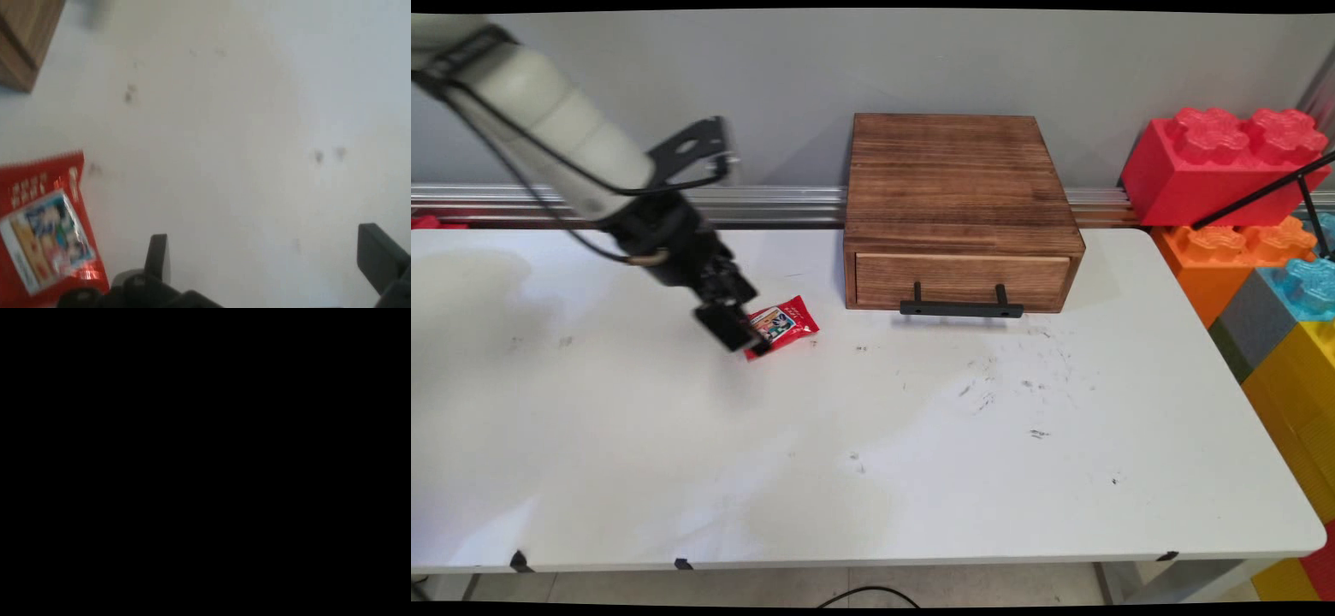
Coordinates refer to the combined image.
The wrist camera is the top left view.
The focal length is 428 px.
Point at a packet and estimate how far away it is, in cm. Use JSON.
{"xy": [38, 234], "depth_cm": 34.1}
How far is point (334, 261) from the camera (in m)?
0.375
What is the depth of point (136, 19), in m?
0.397
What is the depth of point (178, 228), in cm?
36.9
